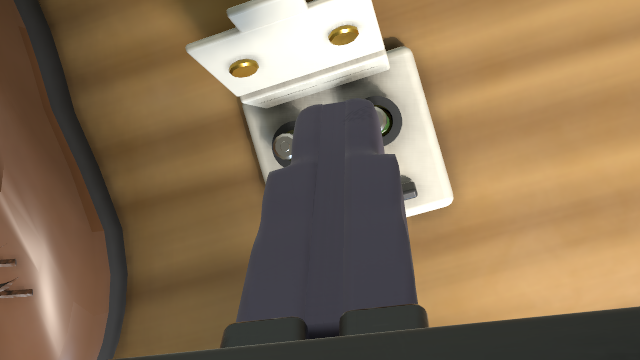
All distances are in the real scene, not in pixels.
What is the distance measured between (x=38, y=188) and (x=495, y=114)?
10.73 inches

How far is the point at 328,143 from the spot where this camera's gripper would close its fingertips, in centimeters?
2.5

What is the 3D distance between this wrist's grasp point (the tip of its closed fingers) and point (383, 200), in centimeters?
4.9

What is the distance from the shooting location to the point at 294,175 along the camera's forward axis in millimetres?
118

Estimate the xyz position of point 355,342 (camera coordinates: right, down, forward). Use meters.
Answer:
(0.004, 0.019, 0.067)

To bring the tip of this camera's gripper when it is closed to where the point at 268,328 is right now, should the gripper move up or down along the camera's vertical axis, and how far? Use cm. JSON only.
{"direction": "down", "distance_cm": 3.0}

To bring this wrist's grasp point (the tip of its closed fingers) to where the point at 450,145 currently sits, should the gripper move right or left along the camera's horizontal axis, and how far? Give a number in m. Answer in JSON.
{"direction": "right", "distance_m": 0.074}

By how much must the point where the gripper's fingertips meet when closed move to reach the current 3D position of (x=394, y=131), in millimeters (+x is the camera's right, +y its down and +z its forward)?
(36, -19, 170)

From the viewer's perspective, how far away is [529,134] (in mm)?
346

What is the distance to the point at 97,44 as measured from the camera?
38.5 centimetres

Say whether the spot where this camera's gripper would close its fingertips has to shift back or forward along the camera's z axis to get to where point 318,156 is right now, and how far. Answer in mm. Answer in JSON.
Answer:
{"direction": "back", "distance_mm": 29}

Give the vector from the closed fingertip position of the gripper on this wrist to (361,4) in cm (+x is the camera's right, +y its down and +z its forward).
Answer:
(1.1, -6.4, 8.4)

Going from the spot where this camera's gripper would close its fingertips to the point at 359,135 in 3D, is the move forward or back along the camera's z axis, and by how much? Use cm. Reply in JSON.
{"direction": "back", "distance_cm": 2.5}

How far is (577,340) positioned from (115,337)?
1.213 ft

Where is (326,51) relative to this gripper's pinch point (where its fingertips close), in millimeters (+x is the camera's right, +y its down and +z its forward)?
(-3, -52, 118)

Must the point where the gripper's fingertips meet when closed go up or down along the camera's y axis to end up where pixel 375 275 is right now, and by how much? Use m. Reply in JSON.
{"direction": "down", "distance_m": 0.023}

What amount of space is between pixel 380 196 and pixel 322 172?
0.65 inches

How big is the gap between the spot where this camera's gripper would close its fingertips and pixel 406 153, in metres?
0.195

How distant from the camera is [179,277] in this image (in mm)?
387

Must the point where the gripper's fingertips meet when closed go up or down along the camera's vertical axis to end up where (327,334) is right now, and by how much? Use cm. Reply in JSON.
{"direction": "down", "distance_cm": 3.1}
